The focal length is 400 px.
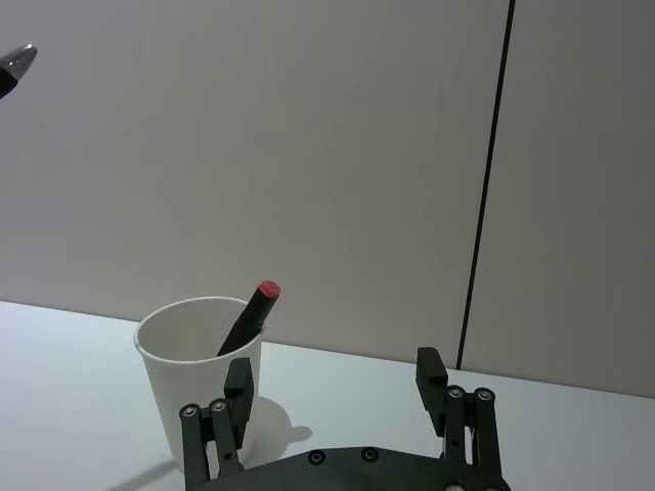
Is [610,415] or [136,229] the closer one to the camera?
[610,415]

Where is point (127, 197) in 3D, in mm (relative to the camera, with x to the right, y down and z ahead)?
(-219, -53, 443)

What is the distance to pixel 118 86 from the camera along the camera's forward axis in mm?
401

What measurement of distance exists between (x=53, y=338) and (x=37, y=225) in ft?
0.452

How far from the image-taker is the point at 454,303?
394 mm

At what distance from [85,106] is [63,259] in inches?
7.56

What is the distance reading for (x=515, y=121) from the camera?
32.9 centimetres

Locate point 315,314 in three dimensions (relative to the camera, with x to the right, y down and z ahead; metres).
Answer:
(-0.010, 0.074, 0.435)

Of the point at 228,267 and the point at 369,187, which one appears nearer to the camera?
the point at 369,187

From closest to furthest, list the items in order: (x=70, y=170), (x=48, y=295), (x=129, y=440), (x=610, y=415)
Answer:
(x=129, y=440)
(x=610, y=415)
(x=70, y=170)
(x=48, y=295)

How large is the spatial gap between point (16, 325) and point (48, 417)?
191mm

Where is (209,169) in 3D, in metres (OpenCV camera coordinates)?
(-0.118, -0.078, 0.409)

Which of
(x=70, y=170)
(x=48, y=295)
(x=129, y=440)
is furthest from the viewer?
(x=48, y=295)

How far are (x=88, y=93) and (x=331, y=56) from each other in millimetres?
257

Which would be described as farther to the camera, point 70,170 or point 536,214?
point 70,170

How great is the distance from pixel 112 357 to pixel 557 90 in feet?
1.611

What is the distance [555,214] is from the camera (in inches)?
13.59

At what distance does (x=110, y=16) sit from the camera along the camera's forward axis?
1.242 feet

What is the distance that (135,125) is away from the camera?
16.19 inches

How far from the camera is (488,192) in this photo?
13.89 inches

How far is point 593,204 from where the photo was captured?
336mm

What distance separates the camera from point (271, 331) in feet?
1.498

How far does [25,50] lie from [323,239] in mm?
273
